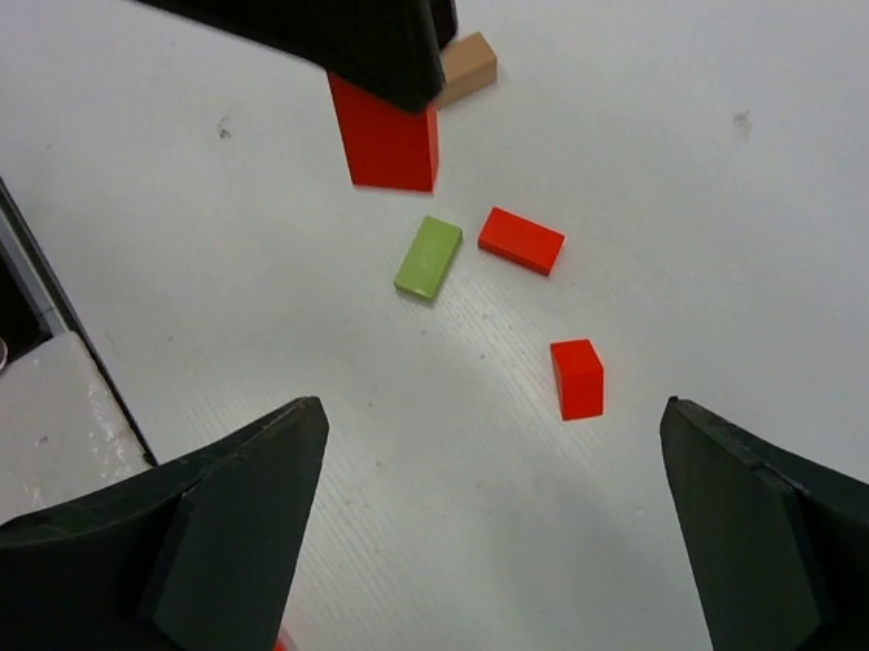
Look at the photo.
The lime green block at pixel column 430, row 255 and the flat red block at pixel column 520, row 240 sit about 0.06 metres from each other.
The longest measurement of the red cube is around 0.05 metres.
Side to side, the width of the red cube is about 0.03 metres.
